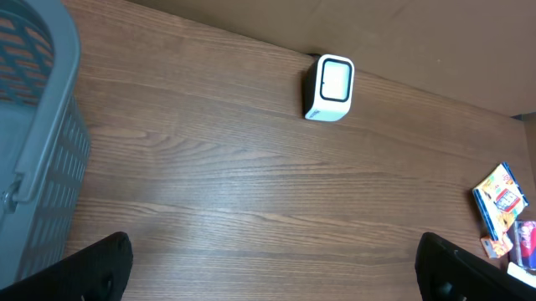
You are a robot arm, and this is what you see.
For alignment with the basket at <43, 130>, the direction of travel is left.
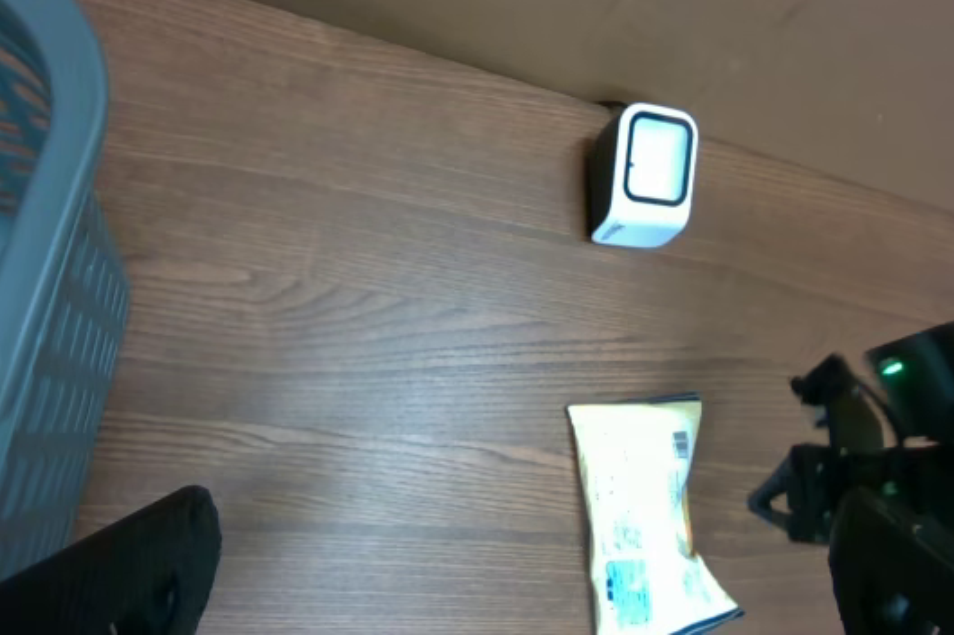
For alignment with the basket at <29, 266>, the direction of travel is left.
